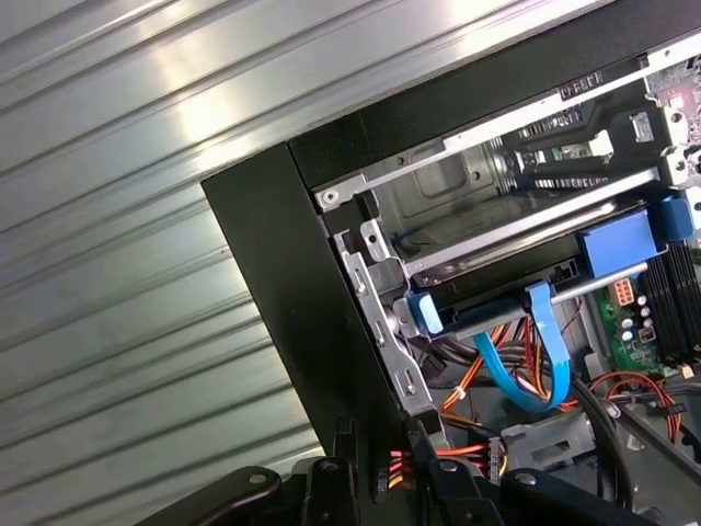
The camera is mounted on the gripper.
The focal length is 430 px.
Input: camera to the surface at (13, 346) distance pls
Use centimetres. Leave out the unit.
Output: 35.9
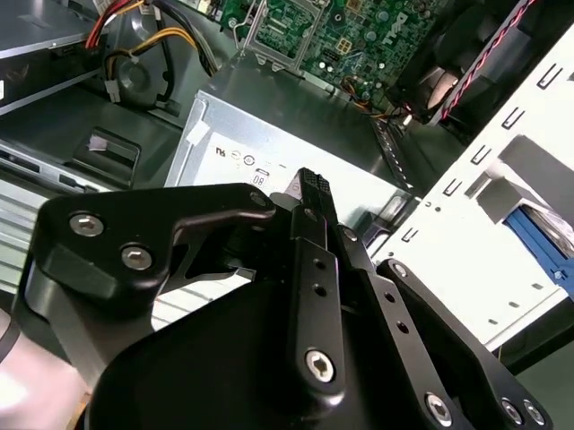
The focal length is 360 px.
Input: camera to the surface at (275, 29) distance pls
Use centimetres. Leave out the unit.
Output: 29.6
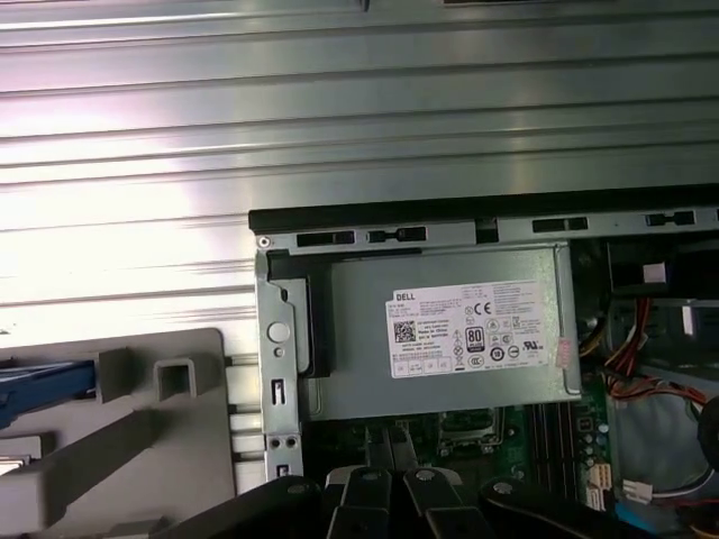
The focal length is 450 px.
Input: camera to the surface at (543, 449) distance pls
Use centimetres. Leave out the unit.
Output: 35.1
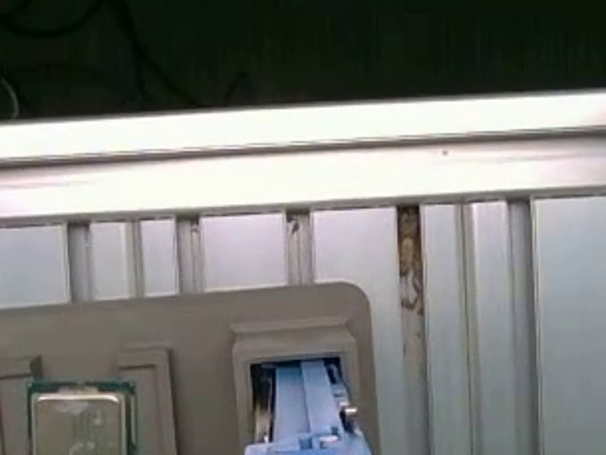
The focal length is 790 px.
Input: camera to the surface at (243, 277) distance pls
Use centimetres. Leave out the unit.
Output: 28.4
